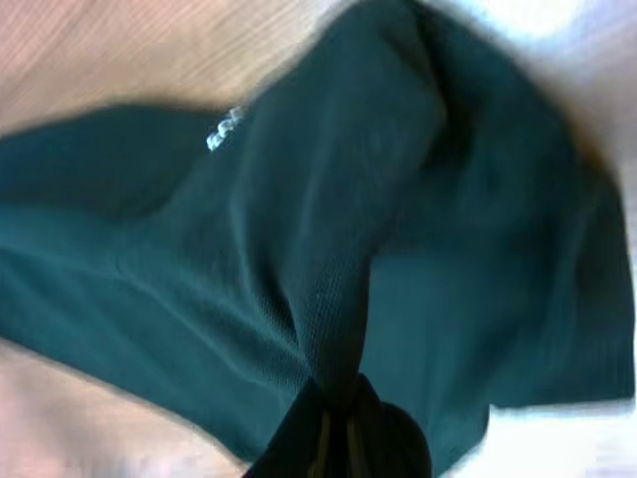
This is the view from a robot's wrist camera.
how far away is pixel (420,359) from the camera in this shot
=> 26.1 cm
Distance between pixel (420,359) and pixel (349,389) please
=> 19.5 cm
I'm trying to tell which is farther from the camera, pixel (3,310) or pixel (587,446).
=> pixel (3,310)
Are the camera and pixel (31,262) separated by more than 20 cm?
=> yes
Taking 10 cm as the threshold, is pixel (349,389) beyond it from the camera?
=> no
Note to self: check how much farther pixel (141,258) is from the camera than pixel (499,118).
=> 9.9 cm
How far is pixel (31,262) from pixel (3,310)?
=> 11.5 cm
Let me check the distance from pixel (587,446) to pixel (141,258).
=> 30.6 cm
